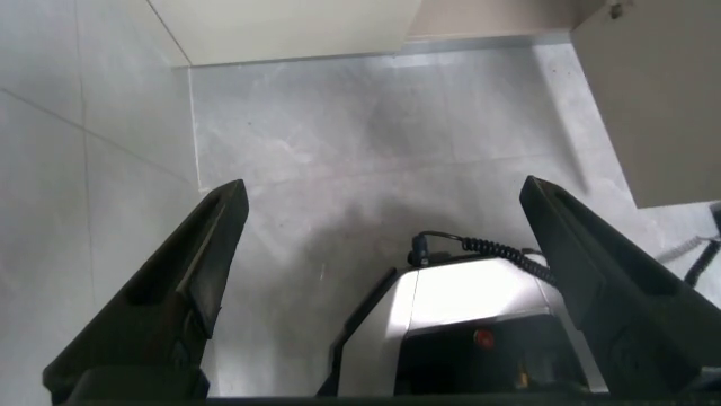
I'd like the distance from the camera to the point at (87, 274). 13.9 in
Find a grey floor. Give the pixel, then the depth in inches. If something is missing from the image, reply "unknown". (337, 147), 30.9 in
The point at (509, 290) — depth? 21.5 in
